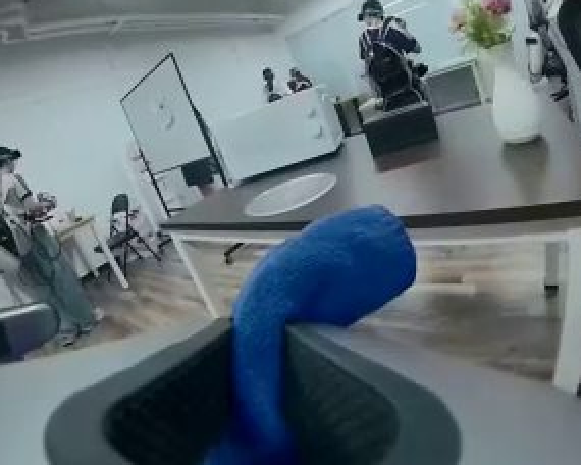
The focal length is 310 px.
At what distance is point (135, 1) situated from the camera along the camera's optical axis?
9.977 feet

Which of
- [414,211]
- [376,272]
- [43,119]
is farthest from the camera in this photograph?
[43,119]

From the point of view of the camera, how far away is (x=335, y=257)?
114 mm

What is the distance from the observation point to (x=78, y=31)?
8.768ft

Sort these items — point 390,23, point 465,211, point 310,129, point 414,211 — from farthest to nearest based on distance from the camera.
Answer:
point 390,23
point 310,129
point 414,211
point 465,211

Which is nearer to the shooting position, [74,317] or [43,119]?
[74,317]

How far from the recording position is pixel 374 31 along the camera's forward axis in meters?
2.080

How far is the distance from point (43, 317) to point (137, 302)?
255.7 cm

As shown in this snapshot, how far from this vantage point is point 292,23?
5279mm

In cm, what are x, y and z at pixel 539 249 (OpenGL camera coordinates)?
(122.1, -13.2, -133.6)

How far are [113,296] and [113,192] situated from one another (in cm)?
132.7

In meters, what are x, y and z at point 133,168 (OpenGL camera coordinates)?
(-1.938, 0.746, -3.440)

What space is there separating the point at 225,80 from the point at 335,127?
13.979 ft

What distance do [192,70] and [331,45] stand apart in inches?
107.17

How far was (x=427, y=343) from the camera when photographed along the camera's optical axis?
119.7cm

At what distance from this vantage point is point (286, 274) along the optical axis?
0.109m

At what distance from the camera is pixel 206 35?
171.26 inches

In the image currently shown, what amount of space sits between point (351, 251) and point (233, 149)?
114.6cm

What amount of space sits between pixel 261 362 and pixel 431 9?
5815mm

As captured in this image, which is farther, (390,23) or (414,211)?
(390,23)

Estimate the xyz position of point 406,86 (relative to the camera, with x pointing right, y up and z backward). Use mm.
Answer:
(892, 1053, -2069)

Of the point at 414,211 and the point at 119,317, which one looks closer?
the point at 414,211

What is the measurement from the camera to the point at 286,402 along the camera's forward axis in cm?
11.3
